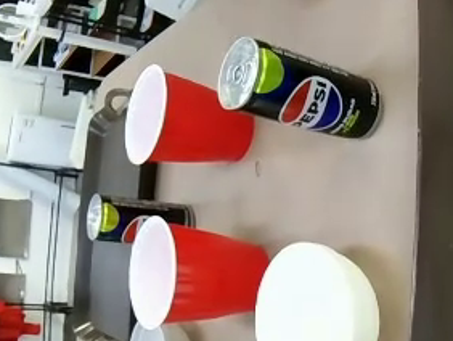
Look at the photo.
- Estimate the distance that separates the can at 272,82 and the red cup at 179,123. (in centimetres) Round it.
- 17 cm
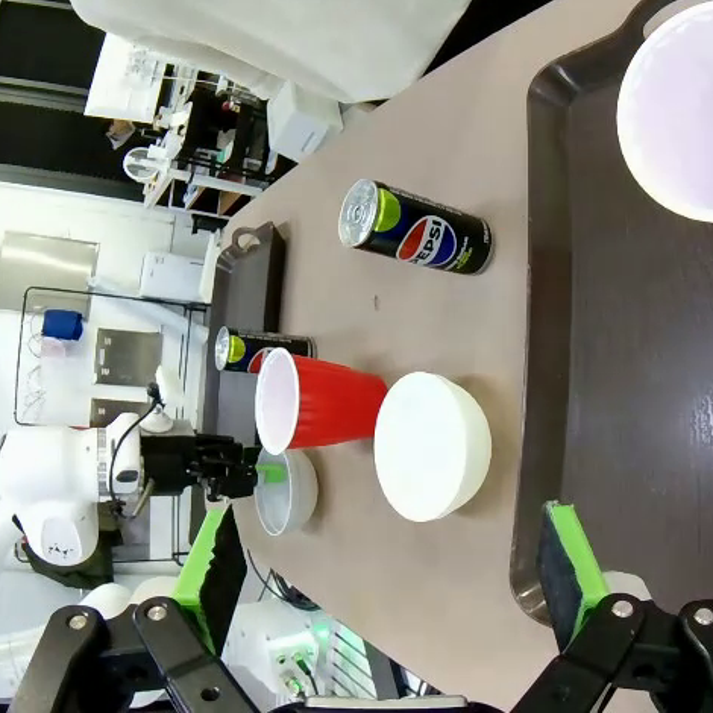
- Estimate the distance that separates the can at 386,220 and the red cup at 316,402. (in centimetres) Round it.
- 18 cm
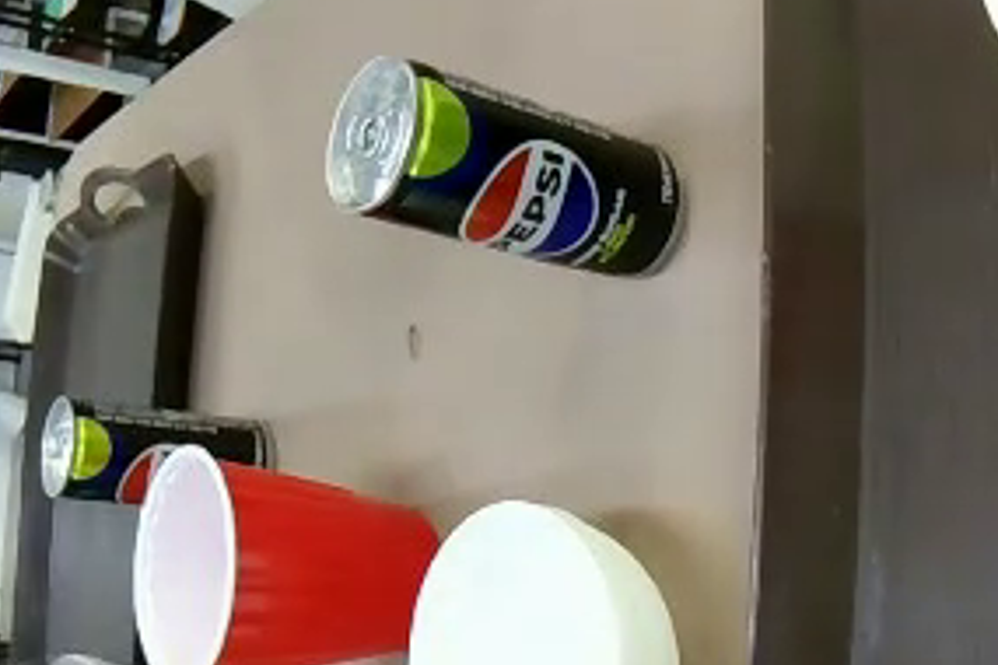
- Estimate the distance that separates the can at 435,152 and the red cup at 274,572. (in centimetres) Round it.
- 18 cm
